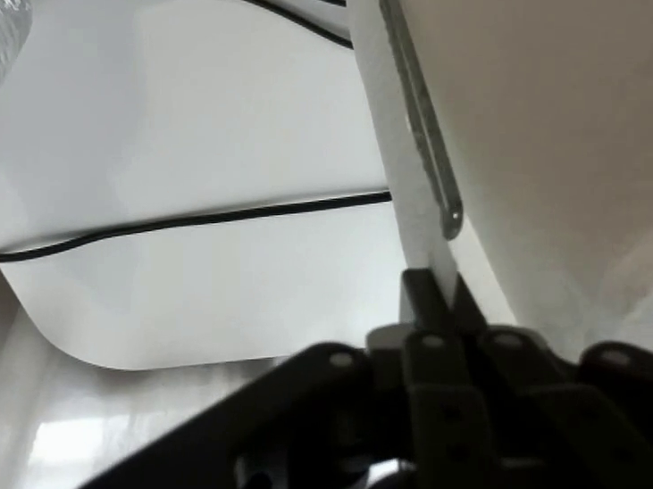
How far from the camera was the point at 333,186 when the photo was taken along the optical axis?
499 millimetres

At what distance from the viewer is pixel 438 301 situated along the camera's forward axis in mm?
148

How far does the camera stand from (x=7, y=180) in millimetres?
479

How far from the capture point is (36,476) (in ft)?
1.92

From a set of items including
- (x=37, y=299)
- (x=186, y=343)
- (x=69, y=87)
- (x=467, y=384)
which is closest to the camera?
(x=467, y=384)

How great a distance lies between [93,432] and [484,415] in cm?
59.5

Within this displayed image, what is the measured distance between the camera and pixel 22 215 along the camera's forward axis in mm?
504

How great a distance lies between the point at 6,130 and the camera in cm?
44.9

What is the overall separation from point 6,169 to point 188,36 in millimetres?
177

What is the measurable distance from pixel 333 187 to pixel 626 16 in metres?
0.32

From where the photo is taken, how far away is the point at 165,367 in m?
0.65

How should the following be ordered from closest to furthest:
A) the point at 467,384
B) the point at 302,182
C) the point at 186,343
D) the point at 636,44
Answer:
the point at 467,384
the point at 636,44
the point at 302,182
the point at 186,343

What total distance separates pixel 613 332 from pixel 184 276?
0.45 m

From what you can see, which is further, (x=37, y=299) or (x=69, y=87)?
(x=37, y=299)

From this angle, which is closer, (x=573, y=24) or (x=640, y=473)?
(x=640, y=473)

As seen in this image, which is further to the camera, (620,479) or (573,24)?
(573,24)

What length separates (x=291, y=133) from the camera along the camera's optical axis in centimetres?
46.3

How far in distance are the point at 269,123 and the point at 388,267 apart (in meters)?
0.18

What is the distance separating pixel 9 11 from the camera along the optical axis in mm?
358

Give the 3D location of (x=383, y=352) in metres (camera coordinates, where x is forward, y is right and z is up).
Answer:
(0.132, 0.011, -0.022)

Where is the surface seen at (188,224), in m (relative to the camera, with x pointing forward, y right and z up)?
(0.518, -0.110, 0.016)

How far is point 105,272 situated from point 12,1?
249 mm

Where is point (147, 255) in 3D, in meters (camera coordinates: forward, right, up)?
(0.542, -0.149, -0.009)
